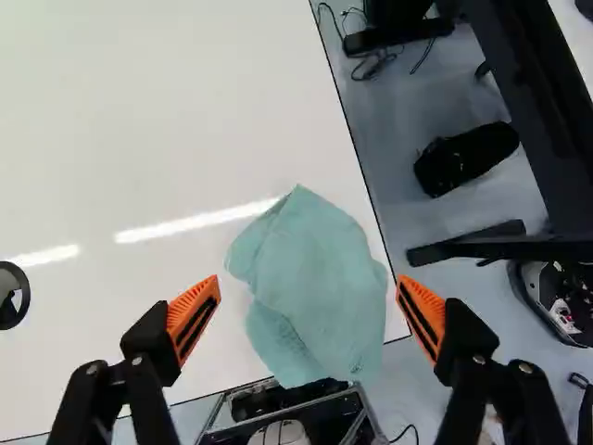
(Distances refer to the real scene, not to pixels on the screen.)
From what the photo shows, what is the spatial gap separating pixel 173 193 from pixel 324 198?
0.20 metres

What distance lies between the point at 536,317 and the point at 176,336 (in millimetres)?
1594

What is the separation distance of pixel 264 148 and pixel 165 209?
0.15 meters

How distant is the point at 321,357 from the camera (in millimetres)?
234

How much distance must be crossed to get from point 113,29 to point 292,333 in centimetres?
48.4

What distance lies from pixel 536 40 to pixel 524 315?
1228mm

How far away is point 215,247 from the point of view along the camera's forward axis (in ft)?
0.93

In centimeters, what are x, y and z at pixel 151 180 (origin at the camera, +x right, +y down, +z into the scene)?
(-19.9, -6.8, 28.8)

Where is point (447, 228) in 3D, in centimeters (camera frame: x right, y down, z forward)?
(70.7, -2.0, 108.7)

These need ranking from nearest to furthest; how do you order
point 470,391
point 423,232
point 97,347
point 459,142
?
point 470,391 → point 97,347 → point 459,142 → point 423,232

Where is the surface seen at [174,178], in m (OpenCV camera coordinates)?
(-0.169, -0.071, 0.288)

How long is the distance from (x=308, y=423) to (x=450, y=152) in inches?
42.19

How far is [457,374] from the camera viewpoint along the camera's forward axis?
0.324 ft

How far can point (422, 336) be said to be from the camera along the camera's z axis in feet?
0.45

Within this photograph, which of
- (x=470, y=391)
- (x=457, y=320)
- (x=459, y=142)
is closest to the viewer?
(x=470, y=391)

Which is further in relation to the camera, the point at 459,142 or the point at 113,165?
the point at 459,142

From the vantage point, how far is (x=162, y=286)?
0.915 feet

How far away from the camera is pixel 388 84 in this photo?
1137mm

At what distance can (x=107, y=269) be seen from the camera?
280 mm

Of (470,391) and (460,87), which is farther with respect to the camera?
(460,87)

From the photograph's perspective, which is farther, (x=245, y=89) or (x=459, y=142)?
(x=459, y=142)

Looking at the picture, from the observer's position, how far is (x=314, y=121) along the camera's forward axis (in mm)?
297

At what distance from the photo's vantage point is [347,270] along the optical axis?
0.791 feet
